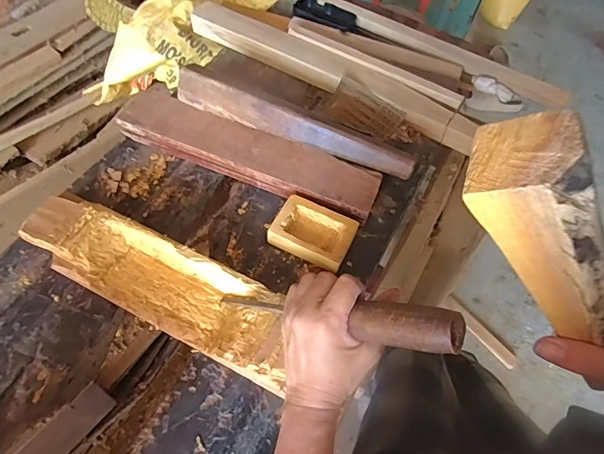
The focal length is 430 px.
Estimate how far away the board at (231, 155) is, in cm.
57.4
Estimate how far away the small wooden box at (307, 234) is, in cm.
51.9
